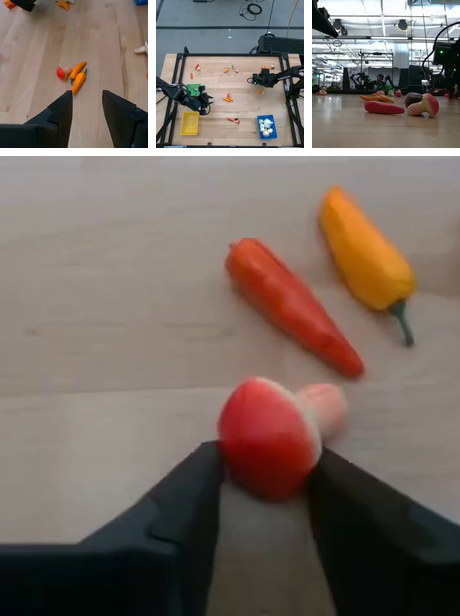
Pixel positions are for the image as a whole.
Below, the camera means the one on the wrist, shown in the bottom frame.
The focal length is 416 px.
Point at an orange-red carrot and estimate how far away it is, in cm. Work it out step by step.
Position in the image: (291, 306)
Endpoints: (230, 249), (361, 374)
Apparent span = sqrt((361 - 230)^2 + (374 - 249)^2) = 181 px
Physical span ≈ 5.5 cm
Distance from the camera = focal length * physical span / apparent span = 416 * 5.5 / 181 = 12.6 cm
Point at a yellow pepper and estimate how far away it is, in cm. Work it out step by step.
Position in the image: (365, 248)
Endpoints: (348, 287), (394, 246)
Apparent span = sqrt((394 - 348)^2 + (287 - 246)^2) = 62 px
Physical span ≈ 1.9 cm
Distance from the camera = focal length * physical span / apparent span = 416 * 1.9 / 62 = 12.7 cm
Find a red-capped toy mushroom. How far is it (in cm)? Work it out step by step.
Position in the image: (267, 427)
Endpoints: (230, 397), (318, 456)
Apparent span = sqrt((318 - 230)^2 + (456 - 397)^2) = 106 px
Physical span ≈ 2.5 cm
Distance from the camera = focal length * physical span / apparent span = 416 * 2.5 / 106 = 9.8 cm
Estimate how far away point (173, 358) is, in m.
0.13
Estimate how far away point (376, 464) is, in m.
0.11
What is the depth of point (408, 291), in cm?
12.5
